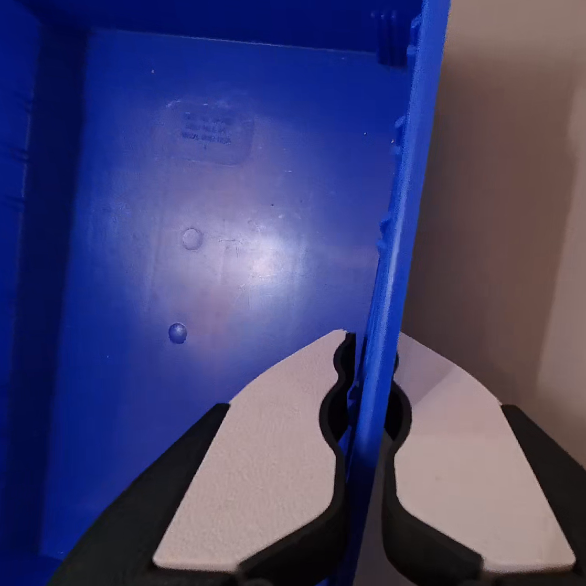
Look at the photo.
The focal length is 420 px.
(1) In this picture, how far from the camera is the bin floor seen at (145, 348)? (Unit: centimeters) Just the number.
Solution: 21.2
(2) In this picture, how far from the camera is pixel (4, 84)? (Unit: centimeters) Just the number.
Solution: 22.9
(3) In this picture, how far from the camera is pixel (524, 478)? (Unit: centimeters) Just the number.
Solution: 6.7
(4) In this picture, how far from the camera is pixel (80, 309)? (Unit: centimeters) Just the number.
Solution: 22.4
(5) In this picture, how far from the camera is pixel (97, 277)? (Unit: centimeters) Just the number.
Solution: 22.2
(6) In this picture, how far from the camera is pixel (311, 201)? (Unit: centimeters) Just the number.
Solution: 19.2
